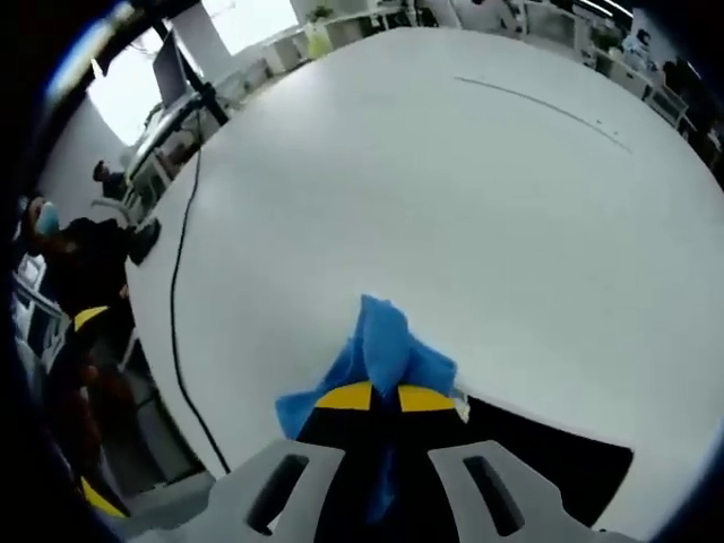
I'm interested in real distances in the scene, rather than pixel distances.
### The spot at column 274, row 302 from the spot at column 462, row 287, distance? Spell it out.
Thirteen centimetres

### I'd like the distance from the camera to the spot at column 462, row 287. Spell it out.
Fourteen centimetres

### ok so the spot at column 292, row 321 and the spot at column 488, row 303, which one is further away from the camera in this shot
The spot at column 292, row 321

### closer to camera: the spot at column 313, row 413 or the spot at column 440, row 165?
The spot at column 313, row 413

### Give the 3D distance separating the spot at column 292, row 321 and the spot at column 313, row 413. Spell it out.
Nine centimetres

